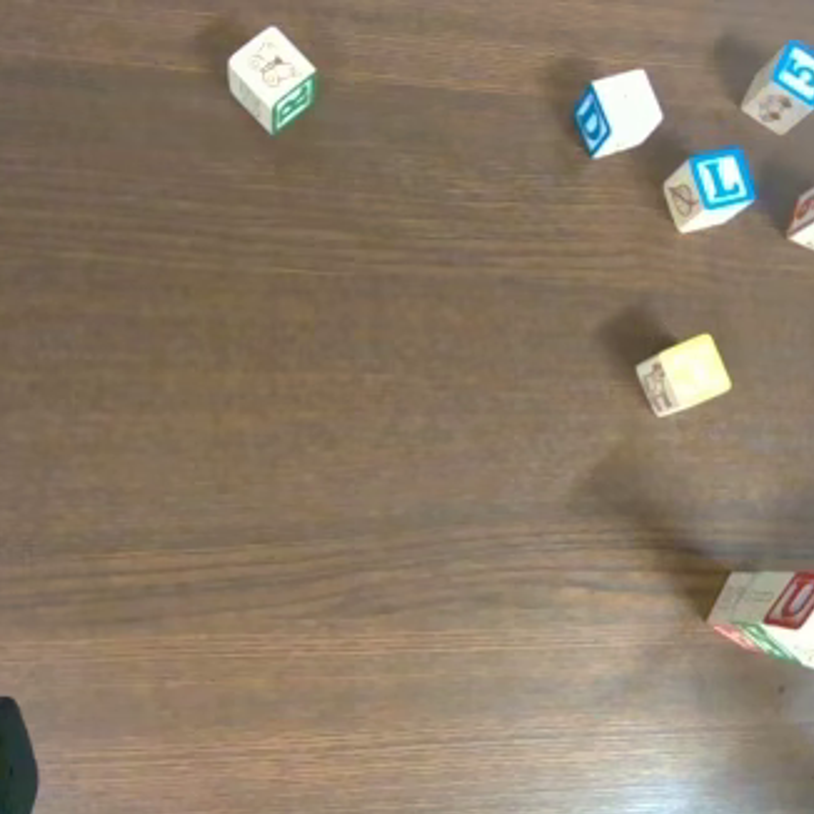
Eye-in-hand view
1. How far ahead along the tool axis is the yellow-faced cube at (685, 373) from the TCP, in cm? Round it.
31 cm along the approach axis.
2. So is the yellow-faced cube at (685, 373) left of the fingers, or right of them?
Right, as far as I can tell.
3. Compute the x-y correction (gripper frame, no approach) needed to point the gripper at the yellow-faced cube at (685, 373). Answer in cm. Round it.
Go 12 cm right and 7 cm down.
